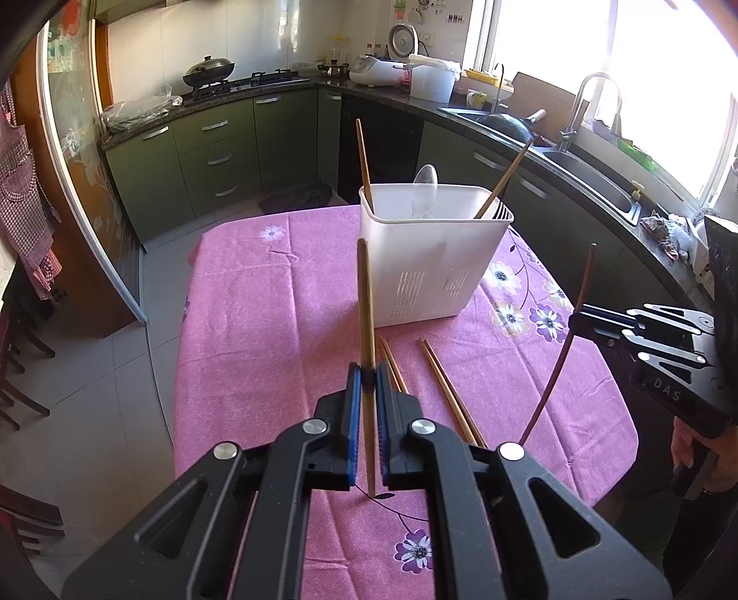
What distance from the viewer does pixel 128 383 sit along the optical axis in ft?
2.943

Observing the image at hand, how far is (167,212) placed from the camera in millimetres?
1333

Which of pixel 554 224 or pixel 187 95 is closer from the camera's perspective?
pixel 554 224

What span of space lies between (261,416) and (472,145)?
3.085ft

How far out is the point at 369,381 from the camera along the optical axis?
0.121m

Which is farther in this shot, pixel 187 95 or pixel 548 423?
pixel 187 95

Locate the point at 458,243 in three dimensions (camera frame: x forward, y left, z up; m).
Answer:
(0.248, -0.085, 0.054)

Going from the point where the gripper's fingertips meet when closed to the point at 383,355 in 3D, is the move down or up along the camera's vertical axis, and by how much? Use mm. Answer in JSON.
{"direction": "down", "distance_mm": 24}

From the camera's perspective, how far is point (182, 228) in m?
1.481

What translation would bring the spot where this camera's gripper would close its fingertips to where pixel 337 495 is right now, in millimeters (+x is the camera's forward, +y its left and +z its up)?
(88, 26, -145)

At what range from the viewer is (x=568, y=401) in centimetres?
28.7

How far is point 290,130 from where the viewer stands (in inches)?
57.52

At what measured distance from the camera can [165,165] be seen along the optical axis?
1128mm

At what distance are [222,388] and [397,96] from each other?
129.7 cm

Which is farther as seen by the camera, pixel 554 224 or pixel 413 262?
pixel 554 224

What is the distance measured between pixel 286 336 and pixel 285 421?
0.104m

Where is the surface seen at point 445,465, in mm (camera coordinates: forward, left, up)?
(63, -21, -42)

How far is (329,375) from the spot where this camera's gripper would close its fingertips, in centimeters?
17.8

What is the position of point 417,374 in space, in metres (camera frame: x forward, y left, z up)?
(0.307, -0.057, -0.080)

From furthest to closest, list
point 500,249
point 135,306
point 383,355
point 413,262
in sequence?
1. point 135,306
2. point 500,249
3. point 383,355
4. point 413,262

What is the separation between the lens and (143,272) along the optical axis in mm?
1298

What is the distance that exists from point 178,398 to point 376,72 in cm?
152.1

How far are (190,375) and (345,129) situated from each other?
1.469 meters

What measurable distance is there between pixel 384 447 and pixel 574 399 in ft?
1.176

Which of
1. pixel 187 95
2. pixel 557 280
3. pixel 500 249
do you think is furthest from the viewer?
pixel 187 95

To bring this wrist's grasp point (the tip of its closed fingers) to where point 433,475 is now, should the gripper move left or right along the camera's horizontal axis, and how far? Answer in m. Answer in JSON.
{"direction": "right", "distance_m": 0.018}

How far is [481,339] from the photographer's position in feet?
1.123
